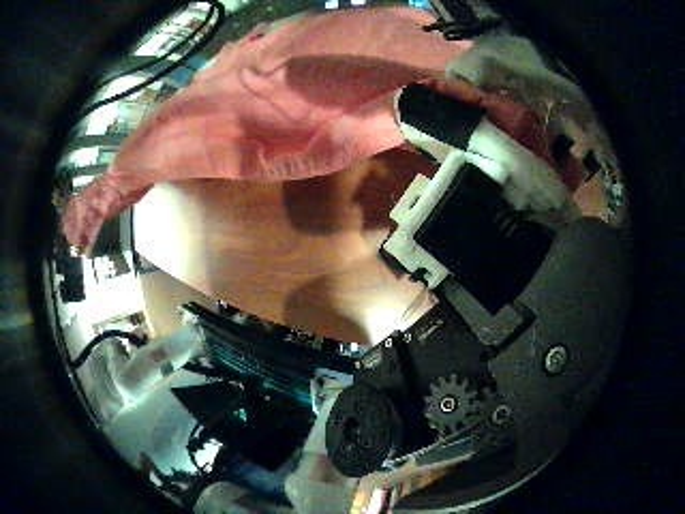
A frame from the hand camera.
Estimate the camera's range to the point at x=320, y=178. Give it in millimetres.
The camera is 139mm from the point at x=320, y=178.
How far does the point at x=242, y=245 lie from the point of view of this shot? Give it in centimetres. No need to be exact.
Estimated at 17cm.
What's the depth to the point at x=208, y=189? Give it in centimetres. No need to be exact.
I'd estimate 18cm.
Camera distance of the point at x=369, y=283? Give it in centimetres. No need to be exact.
Its depth is about 14cm.
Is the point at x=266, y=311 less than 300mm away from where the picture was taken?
yes
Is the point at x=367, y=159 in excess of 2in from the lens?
yes
